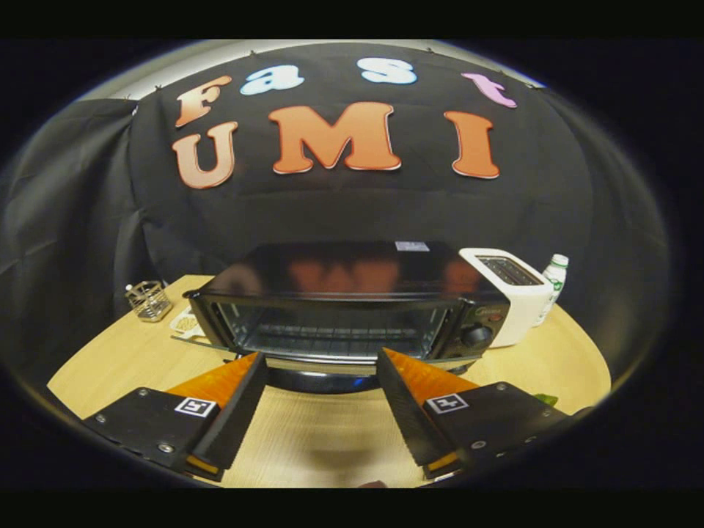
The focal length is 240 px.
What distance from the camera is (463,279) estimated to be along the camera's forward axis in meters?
0.299

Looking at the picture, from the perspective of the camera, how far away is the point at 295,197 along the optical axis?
2.291ft

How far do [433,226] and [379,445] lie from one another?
663 mm

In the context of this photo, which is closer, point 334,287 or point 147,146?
point 334,287

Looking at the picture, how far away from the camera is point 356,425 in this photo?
0.251 m

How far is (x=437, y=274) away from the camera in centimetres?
31.3

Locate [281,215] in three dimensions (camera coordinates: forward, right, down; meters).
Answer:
(0.730, -0.220, -0.181)

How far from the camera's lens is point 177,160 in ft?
2.083

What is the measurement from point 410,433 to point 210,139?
921 millimetres

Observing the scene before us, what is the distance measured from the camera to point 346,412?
27.4 centimetres

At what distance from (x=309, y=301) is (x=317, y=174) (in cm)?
53.2

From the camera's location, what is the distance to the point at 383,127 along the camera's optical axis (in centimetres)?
57.9

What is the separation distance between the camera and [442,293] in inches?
10.42

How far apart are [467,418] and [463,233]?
2.432ft

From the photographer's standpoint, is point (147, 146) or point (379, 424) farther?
point (147, 146)

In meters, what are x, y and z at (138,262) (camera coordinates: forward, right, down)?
(0.796, -0.984, -0.020)

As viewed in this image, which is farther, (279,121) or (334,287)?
(279,121)
